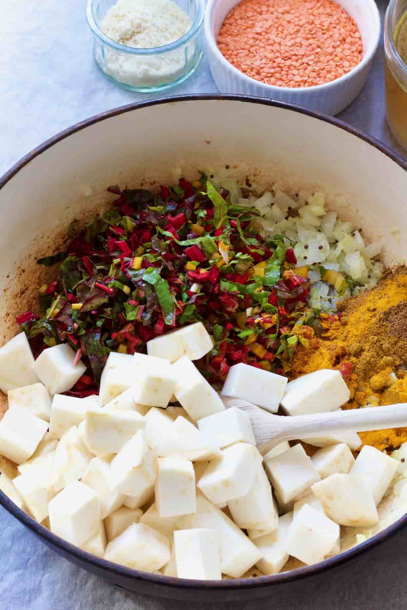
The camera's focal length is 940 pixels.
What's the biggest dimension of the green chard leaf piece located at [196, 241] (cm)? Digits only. 3.3
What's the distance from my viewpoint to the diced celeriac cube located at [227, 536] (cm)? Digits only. 43.7
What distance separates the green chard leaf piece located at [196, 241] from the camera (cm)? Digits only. 50.3
